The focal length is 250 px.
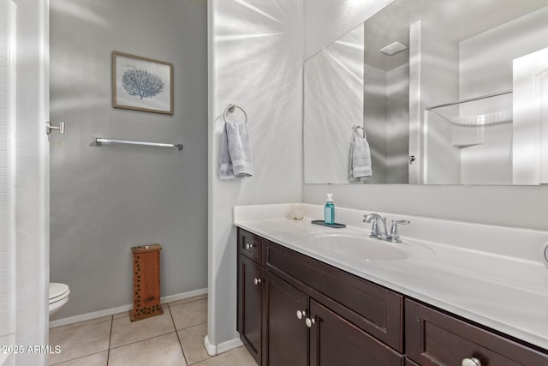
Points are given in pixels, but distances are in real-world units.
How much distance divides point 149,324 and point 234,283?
0.86 m

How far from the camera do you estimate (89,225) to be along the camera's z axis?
6.50 ft

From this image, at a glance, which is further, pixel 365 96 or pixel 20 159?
pixel 365 96

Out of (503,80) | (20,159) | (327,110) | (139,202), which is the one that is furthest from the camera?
(139,202)

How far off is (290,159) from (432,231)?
1.06m

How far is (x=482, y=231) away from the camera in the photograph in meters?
0.92

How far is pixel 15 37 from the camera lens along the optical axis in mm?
1062

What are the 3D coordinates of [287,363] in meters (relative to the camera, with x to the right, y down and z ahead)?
(0.06, 0.80, 1.12)

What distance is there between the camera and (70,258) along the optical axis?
1.92 m

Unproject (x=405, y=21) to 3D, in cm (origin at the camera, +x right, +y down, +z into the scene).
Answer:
(66, -81, 126)

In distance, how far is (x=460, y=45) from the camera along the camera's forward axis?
1040 mm

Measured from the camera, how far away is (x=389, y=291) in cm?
67

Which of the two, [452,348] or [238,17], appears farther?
[238,17]

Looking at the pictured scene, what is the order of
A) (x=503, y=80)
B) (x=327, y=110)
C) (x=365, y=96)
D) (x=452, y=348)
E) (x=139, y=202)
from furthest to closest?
(x=139, y=202)
(x=327, y=110)
(x=365, y=96)
(x=503, y=80)
(x=452, y=348)

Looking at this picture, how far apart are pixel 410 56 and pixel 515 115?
55cm

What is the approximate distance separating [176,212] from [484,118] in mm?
2240

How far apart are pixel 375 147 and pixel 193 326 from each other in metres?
1.82

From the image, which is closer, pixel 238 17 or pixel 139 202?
pixel 238 17

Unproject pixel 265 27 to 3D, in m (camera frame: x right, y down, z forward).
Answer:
(-0.06, -1.10, 1.78)

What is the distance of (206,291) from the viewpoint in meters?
2.46

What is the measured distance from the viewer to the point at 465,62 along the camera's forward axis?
102cm

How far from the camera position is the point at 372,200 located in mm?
1400

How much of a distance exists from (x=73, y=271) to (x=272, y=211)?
162 centimetres
